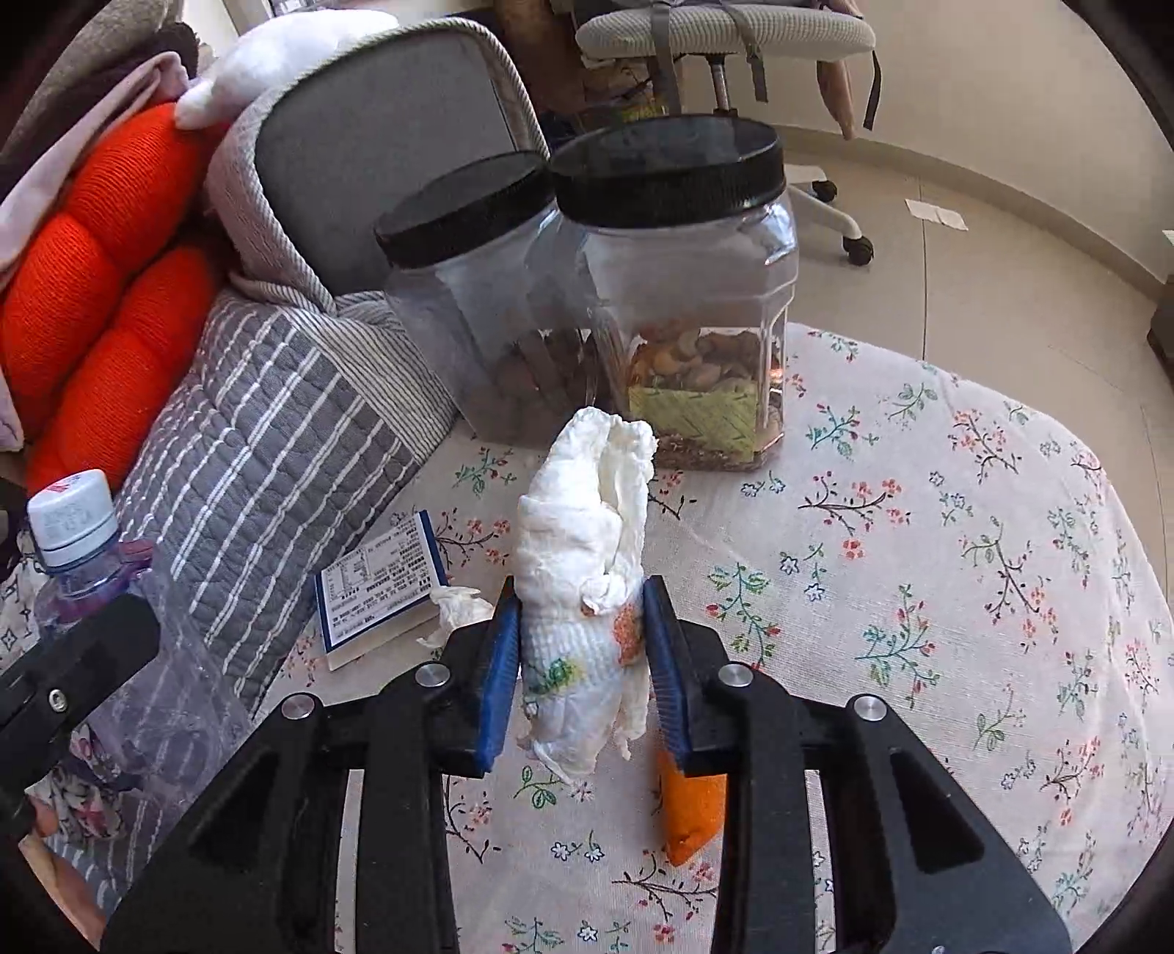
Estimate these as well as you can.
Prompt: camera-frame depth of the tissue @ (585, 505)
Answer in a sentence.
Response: The distance from the camera to the tissue @ (585, 505) is 0.106 m.

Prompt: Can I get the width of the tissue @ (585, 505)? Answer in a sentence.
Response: The tissue @ (585, 505) measures 0.030 m across.

